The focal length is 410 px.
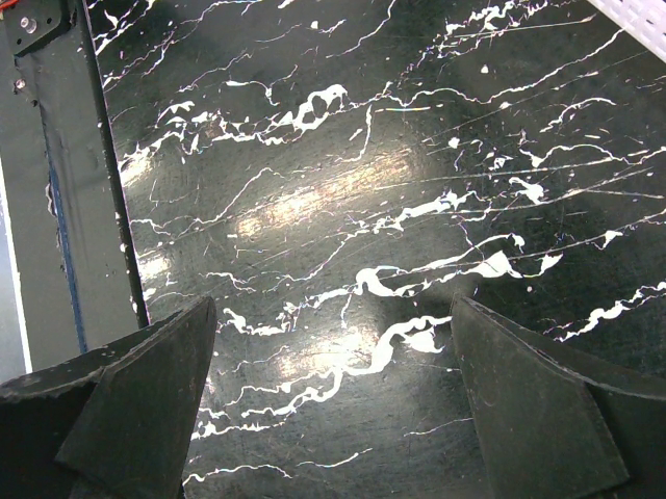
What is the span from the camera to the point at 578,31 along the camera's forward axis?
0.236m

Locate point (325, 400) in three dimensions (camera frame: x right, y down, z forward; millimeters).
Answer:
(-8, 96, 266)

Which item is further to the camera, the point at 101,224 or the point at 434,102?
the point at 101,224

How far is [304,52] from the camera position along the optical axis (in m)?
0.293

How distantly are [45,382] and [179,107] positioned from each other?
296 mm

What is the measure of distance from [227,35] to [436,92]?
17.3 centimetres

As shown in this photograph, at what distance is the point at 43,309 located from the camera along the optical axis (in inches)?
13.78

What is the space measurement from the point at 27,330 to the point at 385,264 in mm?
323

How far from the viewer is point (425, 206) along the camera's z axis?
0.256m

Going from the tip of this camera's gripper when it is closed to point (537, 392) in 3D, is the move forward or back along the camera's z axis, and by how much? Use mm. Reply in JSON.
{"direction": "back", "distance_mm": 64}

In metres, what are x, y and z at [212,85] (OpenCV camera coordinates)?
(-0.097, -0.131, 0.316)

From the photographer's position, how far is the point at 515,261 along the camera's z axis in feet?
0.775

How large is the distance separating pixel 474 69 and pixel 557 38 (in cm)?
4.9

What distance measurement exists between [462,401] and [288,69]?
254 mm

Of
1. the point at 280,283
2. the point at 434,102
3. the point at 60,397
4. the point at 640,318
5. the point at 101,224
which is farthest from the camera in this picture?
the point at 101,224

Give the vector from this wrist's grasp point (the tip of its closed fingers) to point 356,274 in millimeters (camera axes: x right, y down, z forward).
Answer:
(14, -6, 117)

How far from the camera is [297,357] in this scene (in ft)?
0.902

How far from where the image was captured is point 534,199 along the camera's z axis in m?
0.236

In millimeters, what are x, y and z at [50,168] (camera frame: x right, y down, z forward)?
(-258, -77, 362)

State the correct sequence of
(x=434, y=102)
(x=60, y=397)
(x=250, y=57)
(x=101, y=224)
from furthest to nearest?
(x=101, y=224), (x=250, y=57), (x=434, y=102), (x=60, y=397)

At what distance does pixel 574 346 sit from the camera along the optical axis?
223 mm

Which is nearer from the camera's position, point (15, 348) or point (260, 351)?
point (260, 351)

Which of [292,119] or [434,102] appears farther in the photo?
[292,119]

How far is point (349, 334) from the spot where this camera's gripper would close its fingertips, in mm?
121

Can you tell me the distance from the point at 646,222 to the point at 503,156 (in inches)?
3.28

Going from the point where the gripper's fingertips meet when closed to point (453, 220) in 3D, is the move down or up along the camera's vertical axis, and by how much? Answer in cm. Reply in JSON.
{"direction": "up", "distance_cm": 4.0}

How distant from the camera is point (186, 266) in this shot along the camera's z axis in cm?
31.0
